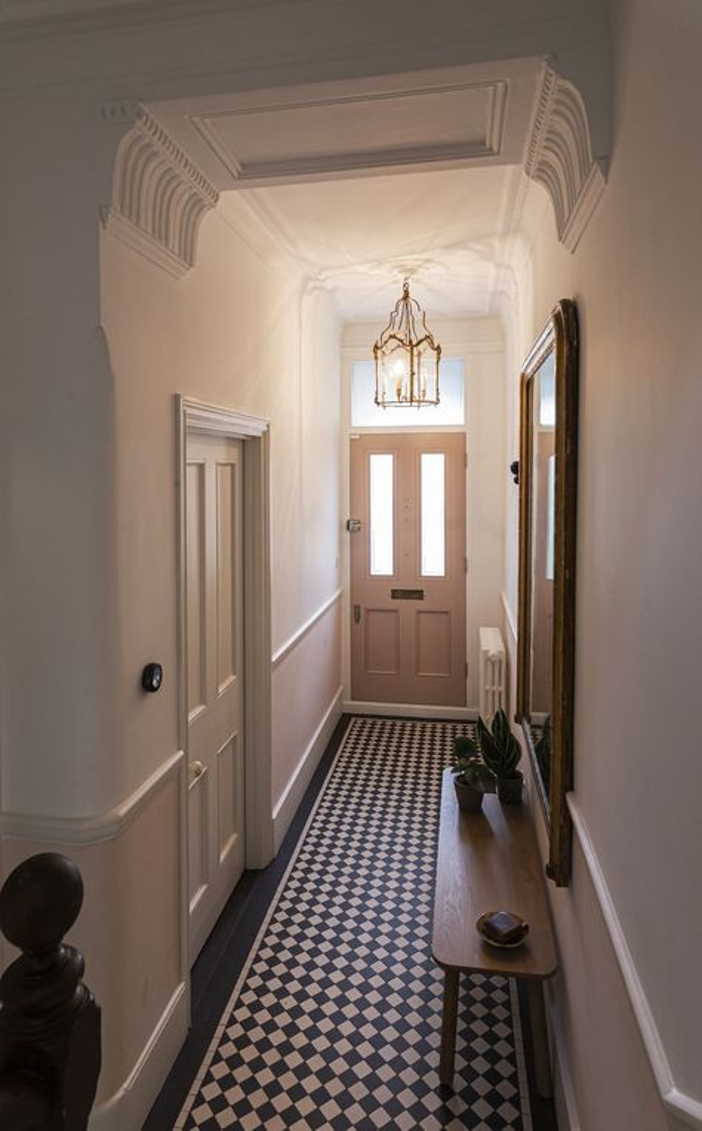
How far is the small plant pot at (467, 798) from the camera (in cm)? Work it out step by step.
Edges: (467, 782), (467, 813)
Real size ≈ 11.9 cm
Size in pixels = 813 − 782 = 31 px
Focal length ≈ 700 px
Distance from the camera = focal length × real size / size in pixels = 700 × 11.9 / 31 = 268.7 cm
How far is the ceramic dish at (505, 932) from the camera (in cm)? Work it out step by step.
Edges: (477, 930), (529, 930)
Real size ≈ 14.3 cm
Size in pixels = 529 − 477 = 52 px
Distance from the camera = focal length × real size / size in pixels = 700 × 14.3 / 52 = 192.5 cm
